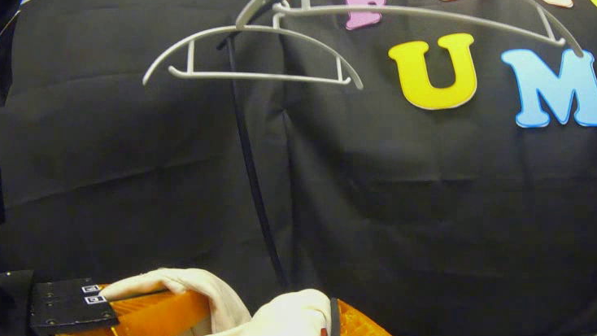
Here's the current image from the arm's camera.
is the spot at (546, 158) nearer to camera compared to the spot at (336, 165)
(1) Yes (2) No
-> 1
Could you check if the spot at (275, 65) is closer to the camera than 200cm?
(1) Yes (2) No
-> 1
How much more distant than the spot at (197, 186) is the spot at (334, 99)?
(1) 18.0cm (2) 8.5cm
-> 1
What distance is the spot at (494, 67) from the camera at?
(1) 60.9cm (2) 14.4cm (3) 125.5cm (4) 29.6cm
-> 1
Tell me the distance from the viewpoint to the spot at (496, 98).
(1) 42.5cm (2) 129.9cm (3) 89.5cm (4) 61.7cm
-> 4
